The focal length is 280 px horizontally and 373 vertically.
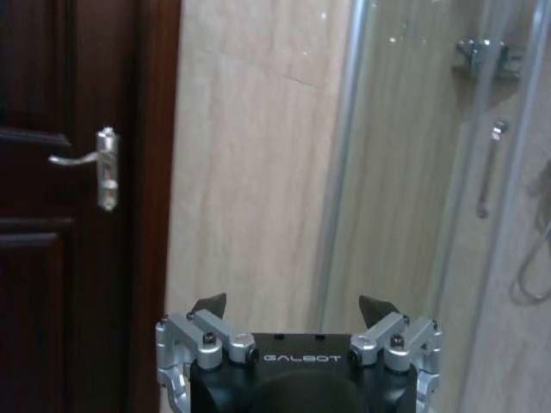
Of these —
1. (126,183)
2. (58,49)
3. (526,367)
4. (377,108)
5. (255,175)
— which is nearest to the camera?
(58,49)

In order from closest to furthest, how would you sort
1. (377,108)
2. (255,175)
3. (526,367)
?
(255,175) → (377,108) → (526,367)

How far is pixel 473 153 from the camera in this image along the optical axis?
60.1 cm

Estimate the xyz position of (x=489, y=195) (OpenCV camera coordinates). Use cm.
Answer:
(45.4, -2.5, 60.2)

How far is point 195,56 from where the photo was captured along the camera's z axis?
25.37 inches

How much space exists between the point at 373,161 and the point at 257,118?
0.45 m

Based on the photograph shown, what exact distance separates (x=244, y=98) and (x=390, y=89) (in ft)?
1.81

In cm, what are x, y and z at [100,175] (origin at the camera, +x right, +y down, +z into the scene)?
(-41.9, -6.3, 65.4)

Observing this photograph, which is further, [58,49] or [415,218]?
[415,218]

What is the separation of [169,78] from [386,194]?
2.478 ft

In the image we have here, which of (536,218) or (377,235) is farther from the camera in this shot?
(536,218)

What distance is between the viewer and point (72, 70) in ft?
1.97

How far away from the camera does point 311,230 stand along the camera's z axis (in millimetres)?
936

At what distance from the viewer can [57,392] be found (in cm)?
69.6

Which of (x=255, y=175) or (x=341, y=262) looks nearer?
(x=255, y=175)

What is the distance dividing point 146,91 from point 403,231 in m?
0.96

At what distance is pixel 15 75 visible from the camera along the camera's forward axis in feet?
1.82

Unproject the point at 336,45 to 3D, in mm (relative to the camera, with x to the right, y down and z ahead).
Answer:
(175, -383, 859)

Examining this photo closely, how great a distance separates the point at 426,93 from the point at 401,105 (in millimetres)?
198

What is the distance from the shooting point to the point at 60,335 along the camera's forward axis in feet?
2.22

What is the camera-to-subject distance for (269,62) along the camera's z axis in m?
0.74

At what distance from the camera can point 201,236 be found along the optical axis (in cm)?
72.7

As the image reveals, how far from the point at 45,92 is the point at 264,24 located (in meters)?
0.50
